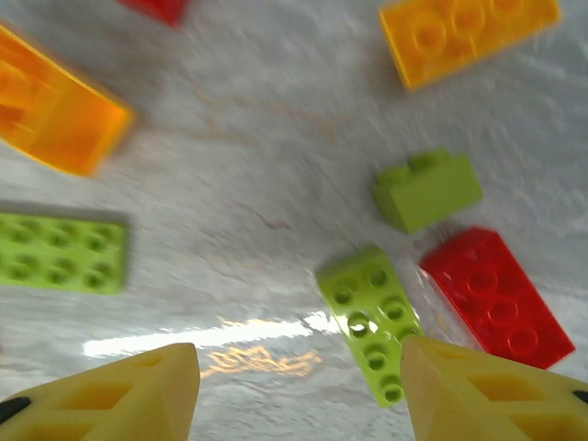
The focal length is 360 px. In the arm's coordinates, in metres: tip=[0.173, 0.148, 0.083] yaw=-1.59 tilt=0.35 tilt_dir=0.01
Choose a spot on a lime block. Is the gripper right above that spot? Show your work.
Lime block: pixel (427, 188)
Spot straight below the gripper: (299, 282)
Offset right in the picture ~ 0.048 m
Offset up in the picture ~ 0.043 m
Picture right, in the arm's axes = (cos(yaw), sin(yaw)) = (cos(-1.59), sin(-1.59)) = (-0.019, -1.000)
Picture up, in the arm's axes = (-sin(yaw), cos(yaw)) = (1.000, -0.019)
Move = offset right * picture right + offset up * picture up = 0.048 * (-0.019, -1.000) + 0.043 * (1.000, -0.019) = (0.042, -0.049) m
Goal = tip + move = (0.173, 0.148) + (0.042, -0.049) = (0.215, 0.099) m
Length of the move = sqrt(0.042**2 + (-0.049)**2) = 0.065 m
Lined up (within 0.02 m)? 0.065 >= 0.02, so no
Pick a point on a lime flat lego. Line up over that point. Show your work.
Lime flat lego: pixel (372, 322)
Spot straight below the gripper: (299, 282)
Offset right in the picture ~ 0.030 m
Offset up in the picture ~ -0.012 m
Picture right, in the arm's axes = (cos(yaw), sin(yaw)) = (cos(-1.59), sin(-1.59)) = (-0.019, -1.000)
Picture up, in the arm's axes = (-sin(yaw), cos(yaw)) = (1.000, -0.019)
Move = offset right * picture right + offset up * picture up = 0.030 * (-0.019, -1.000) + (-0.012) * (1.000, -0.019) = (-0.013, -0.030) m
Goal = tip + move = (0.173, 0.148) + (-0.013, -0.030) = (0.160, 0.118) m
Length of the move = sqrt((-0.013)**2 + (-0.030)**2) = 0.033 m
Lined up before moving (within 0.02 m)? 0.033 >= 0.02, so no
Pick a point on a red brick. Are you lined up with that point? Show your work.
Red brick: pixel (496, 298)
Spot straight below the gripper: (299, 282)
Offset right in the picture ~ 0.081 m
Offset up in the picture ~ -0.002 m
Picture right, in the arm's axes = (cos(yaw), sin(yaw)) = (cos(-1.59), sin(-1.59)) = (-0.019, -1.000)
Picture up, in the arm's axes = (-sin(yaw), cos(yaw)) = (1.000, -0.019)
Move = offset right * picture right + offset up * picture up = 0.081 * (-0.019, -1.000) + (-0.002) * (1.000, -0.019) = (-0.004, -0.081) m
Goal = tip + move = (0.173, 0.148) + (-0.004, -0.081) = (0.169, 0.067) m
Length of the move = sqrt((-0.004)**2 + (-0.081)**2) = 0.081 m
Lined up (within 0.02 m)? 0.081 >= 0.02, so no
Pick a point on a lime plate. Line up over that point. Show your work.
Lime plate: pixel (60, 253)
Spot straight below the gripper: (299, 282)
Offset right in the picture ~ -0.103 m
Offset up in the picture ~ 0.017 m
Picture right, in the arm's axes = (cos(yaw), sin(yaw)) = (cos(-1.59), sin(-1.59)) = (-0.019, -1.000)
Picture up, in the arm's axes = (-sin(yaw), cos(yaw)) = (1.000, -0.019)
Move = offset right * picture right + offset up * picture up = -0.103 * (-0.019, -1.000) + 0.017 * (1.000, -0.019) = (0.019, 0.103) m
Goal = tip + move = (0.173, 0.148) + (0.019, 0.103) = (0.192, 0.251) m
Length of the move = sqrt(0.019**2 + 0.103**2) = 0.105 m
Lined up before moving (within 0.02 m)? 0.105 >= 0.02, so no
